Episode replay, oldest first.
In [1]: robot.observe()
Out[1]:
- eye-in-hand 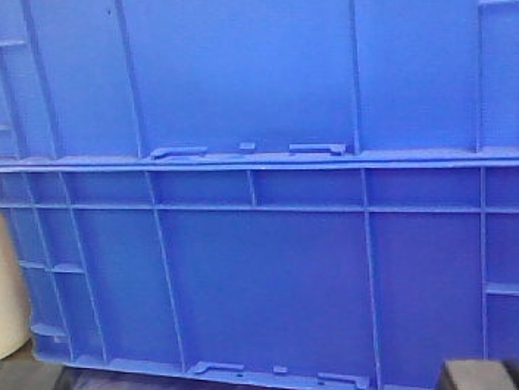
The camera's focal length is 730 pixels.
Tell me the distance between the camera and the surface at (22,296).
57.2cm
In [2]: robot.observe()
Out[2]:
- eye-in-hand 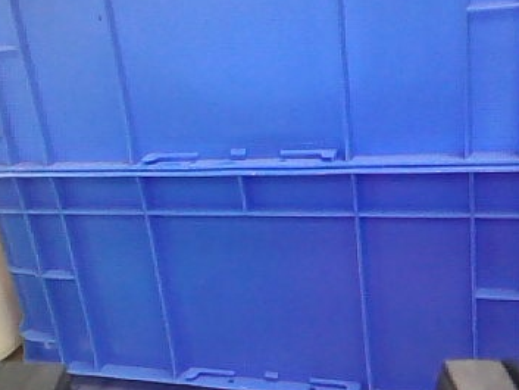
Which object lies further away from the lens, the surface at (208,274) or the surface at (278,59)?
the surface at (208,274)
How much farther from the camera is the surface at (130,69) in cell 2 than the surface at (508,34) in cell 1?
7.4cm
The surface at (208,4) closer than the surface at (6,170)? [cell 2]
yes
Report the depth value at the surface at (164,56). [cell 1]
43.3cm
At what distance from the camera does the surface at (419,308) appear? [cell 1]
43.4cm
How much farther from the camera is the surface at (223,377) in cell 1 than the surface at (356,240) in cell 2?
6.8cm
